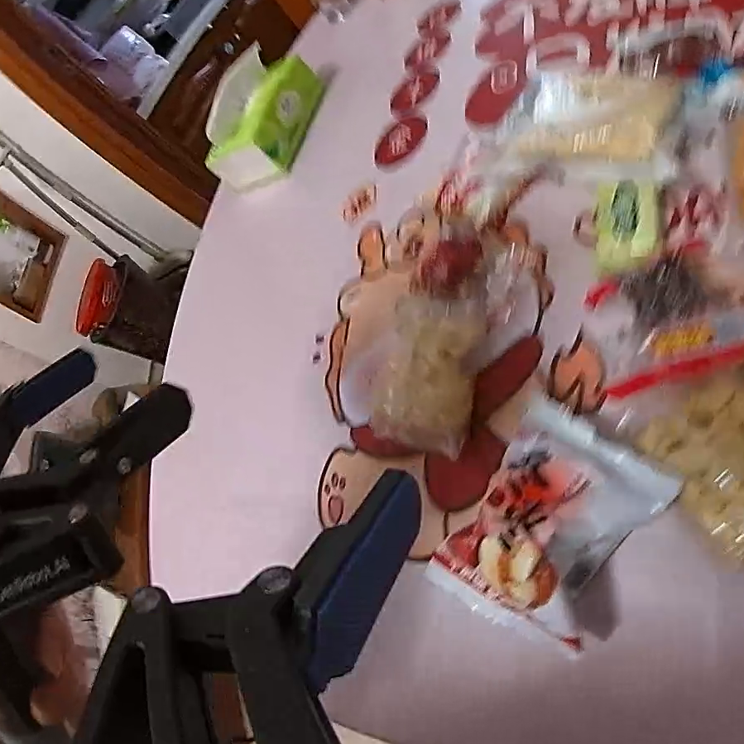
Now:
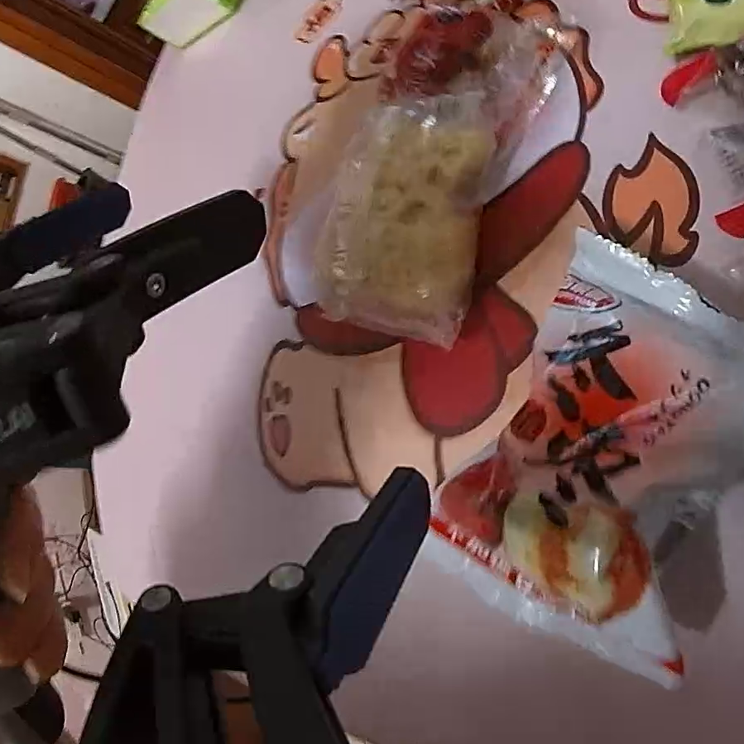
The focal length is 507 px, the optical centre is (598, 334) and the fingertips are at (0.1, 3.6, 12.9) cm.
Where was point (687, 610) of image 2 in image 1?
[592, 623]
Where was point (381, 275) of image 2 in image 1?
[413, 413]
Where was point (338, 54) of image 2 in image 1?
[377, 242]
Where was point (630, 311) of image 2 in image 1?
[554, 442]
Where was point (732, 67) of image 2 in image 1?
[625, 289]
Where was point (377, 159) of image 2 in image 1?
[411, 339]
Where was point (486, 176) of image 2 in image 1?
[479, 355]
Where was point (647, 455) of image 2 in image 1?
[555, 515]
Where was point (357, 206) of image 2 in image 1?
[400, 368]
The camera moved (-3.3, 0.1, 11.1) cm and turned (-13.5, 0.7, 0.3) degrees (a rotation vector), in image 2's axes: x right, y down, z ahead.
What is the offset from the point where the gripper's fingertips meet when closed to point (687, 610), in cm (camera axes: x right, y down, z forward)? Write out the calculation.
Same point in image 1: (592, 623)
Lens distortion: too large to triangulate
Estimated depth: about 14.9 cm
Right of the camera: about 2.9 cm
Down from the camera: about 9.2 cm
From the fingertips = (right, down, depth) - fingertips = (2.9, 9.2, 14.9) - (0.1, 3.6, 12.9) = (2.8, 5.6, 2.0) cm
If I closed now, would that point be between the fingertips? no
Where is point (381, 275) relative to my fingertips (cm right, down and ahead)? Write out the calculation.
Same point in image 1: (413, 413)
Lens distortion: large, but it mostly cancels out here
With the camera's turn undone = (413, 413) rotated by (13.5, -0.7, -0.3) degrees = (408, 294)
Disparity in x = 408 - 381 = 27 px
Pixels from centre = 408 - 598 = -190 px
Depth = (focal length * move right - pixels from centre * move ahead) / disparity = (507 * (-3.3) - (-190) * 11.1) / 27 = (-1673.1 - (-2109)) / 27 = 435.9 / 27 = 16.1 cm
Right of the camera: about -7.4 cm
Down from the camera: about -2.1 cm
From the fingertips = (right, down, depth) - fingertips = (-7.4, -2.1, 16.1) - (0.1, 3.6, 12.9) = (-7.5, -5.7, 3.2) cm
If I closed now, would that point be between the fingertips? no
